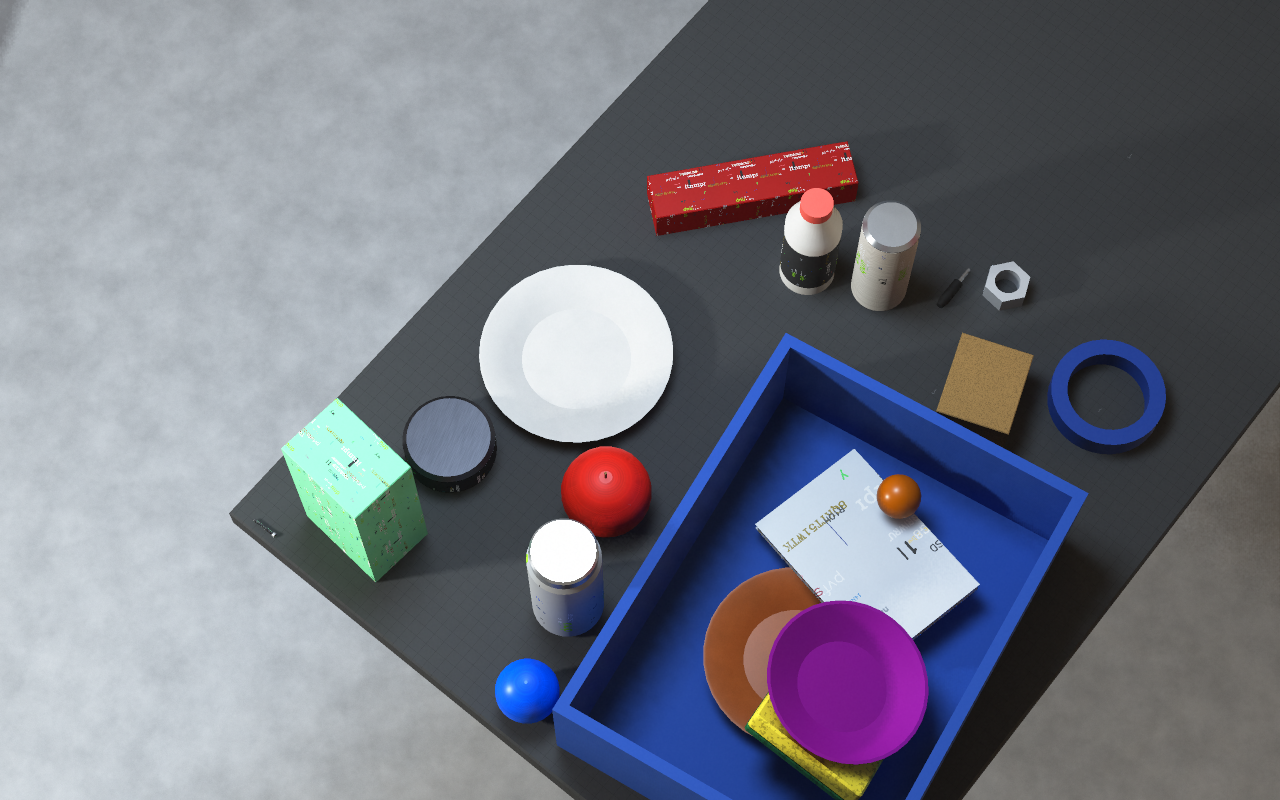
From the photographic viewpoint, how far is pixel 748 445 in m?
2.148

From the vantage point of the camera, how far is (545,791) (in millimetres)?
2924

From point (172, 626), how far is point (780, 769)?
1190mm

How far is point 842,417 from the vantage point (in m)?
2.159

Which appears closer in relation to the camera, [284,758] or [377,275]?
[284,758]

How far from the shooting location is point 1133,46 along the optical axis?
7.693 ft

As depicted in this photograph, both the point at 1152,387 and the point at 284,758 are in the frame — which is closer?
the point at 1152,387

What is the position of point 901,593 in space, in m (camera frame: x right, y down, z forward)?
(0.232, 0.172, 2.088)

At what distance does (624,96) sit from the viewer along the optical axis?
232.3 centimetres

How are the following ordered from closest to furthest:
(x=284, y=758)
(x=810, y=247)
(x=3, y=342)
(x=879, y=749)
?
(x=879, y=749) < (x=810, y=247) < (x=284, y=758) < (x=3, y=342)

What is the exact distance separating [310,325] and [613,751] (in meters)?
1.331

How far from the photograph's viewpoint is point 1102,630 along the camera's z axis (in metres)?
3.004

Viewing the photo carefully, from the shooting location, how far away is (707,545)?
214.0 centimetres

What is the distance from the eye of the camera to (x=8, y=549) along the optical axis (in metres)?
3.047

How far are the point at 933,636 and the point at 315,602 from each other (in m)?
1.138

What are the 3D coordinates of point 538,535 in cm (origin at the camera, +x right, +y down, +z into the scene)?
(-8.6, 11.5, 199.1)

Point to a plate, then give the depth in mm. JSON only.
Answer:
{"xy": [576, 353], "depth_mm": 2212}

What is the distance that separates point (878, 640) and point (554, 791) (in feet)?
3.203
